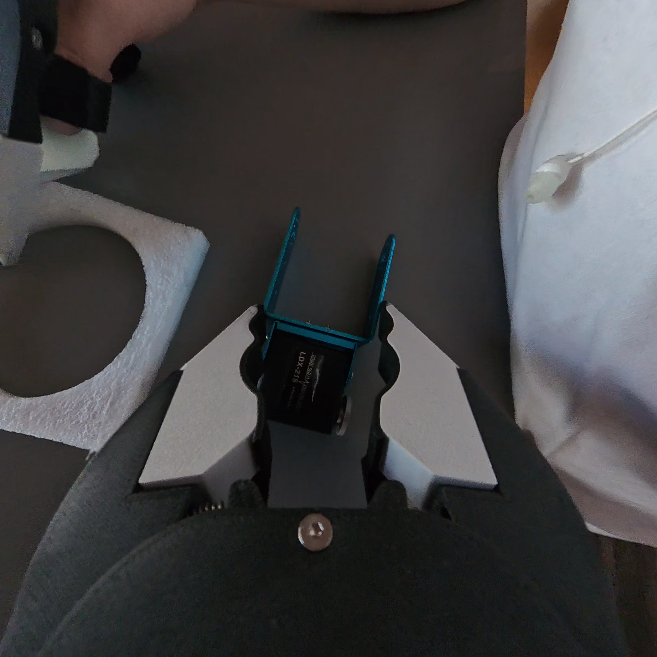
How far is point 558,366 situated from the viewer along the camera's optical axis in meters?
0.15

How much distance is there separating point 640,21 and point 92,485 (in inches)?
9.20

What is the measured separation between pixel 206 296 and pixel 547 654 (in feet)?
0.55

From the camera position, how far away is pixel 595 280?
0.12 metres

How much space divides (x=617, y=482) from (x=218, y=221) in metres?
0.24

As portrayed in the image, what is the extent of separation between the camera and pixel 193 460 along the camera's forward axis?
0.213 ft

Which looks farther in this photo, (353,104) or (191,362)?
(353,104)

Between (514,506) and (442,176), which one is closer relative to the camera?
(514,506)

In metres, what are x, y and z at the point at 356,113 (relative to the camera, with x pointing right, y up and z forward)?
(0.019, 0.147, 0.198)

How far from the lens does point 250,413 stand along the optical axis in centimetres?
7.7

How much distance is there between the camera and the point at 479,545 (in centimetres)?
4.8

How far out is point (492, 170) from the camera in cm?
20.2

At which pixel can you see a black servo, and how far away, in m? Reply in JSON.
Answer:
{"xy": [308, 382], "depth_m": 0.139}

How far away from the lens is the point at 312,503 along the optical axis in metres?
0.14

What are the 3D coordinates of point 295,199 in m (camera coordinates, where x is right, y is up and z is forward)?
(-0.021, 0.080, 0.179)

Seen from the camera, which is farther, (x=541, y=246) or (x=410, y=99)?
(x=410, y=99)

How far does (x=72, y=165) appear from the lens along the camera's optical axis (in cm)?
14.3

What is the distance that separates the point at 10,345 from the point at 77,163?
0.322ft
